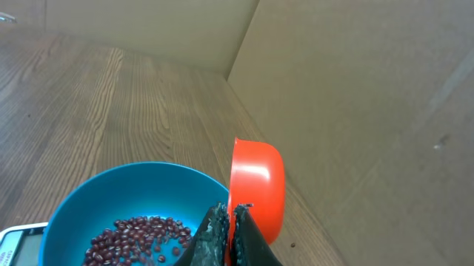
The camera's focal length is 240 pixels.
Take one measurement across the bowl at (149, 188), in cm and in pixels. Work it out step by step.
Actual span ≈ 15.5 cm
Edges: (45, 230), (218, 182)
Apparent span = sqrt((218 - 45)^2 + (230 - 182)^2) = 180 px
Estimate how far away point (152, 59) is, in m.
0.869
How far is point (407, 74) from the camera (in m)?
0.340
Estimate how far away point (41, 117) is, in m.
0.414
